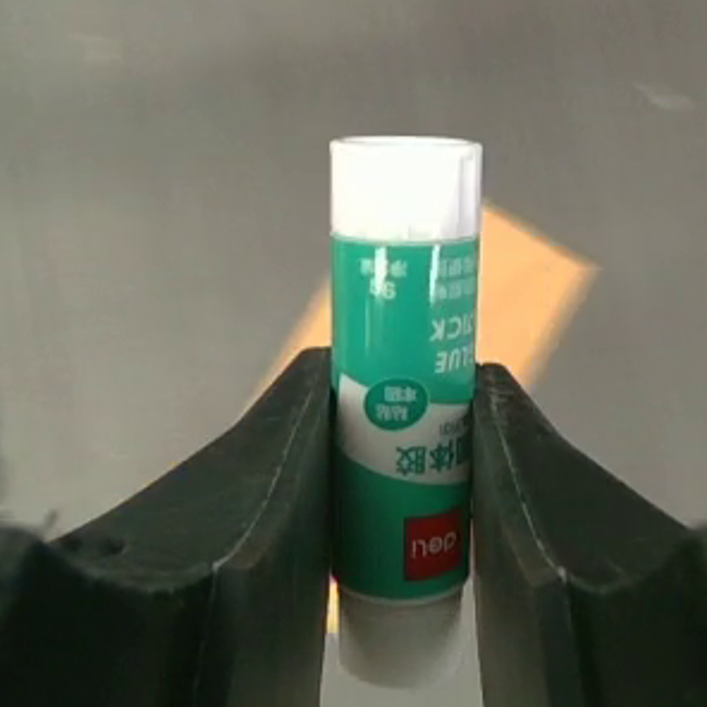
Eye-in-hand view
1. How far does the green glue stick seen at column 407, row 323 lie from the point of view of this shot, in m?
0.115 meters
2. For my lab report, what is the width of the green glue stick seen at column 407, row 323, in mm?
18 millimeters
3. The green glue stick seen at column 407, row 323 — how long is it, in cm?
7.2 centimeters
